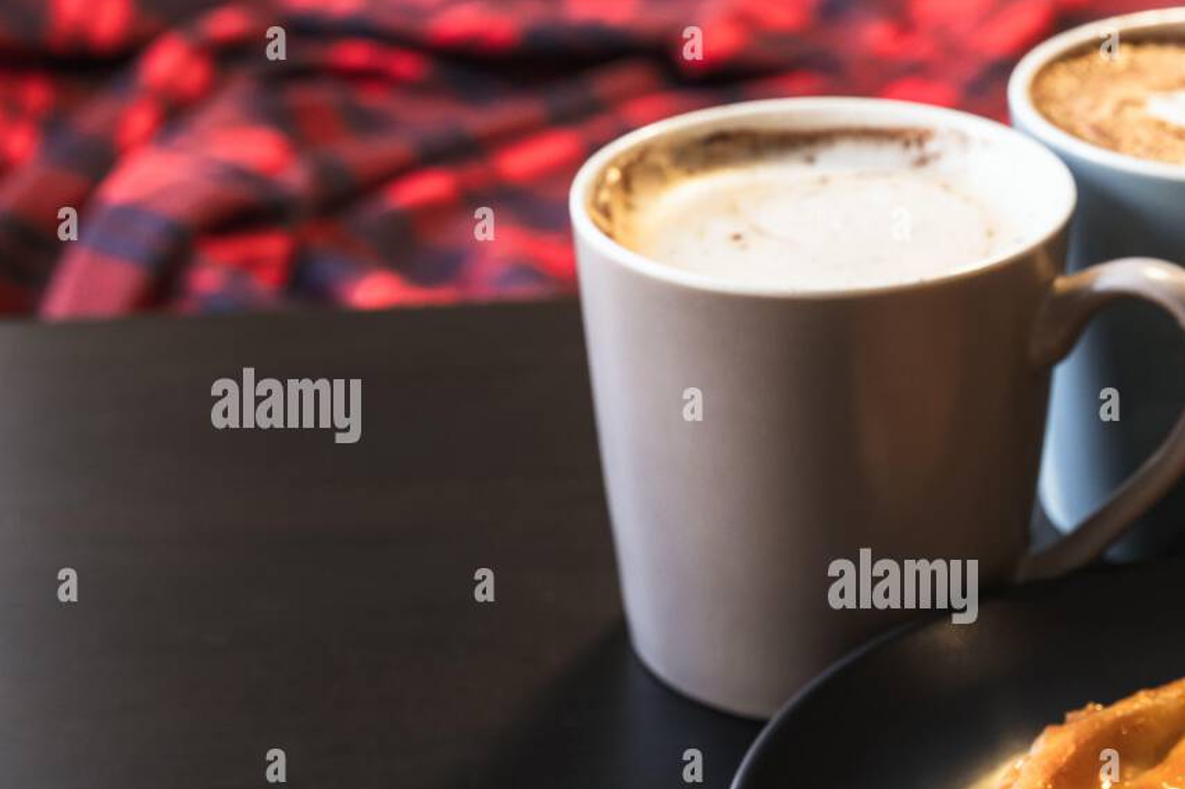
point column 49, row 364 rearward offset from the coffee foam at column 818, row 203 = 114 mm.
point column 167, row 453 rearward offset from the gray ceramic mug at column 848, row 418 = 126 mm.
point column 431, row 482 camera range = 622 mm.
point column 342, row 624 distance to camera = 576 mm.
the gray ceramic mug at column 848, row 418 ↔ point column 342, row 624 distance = 126 mm.
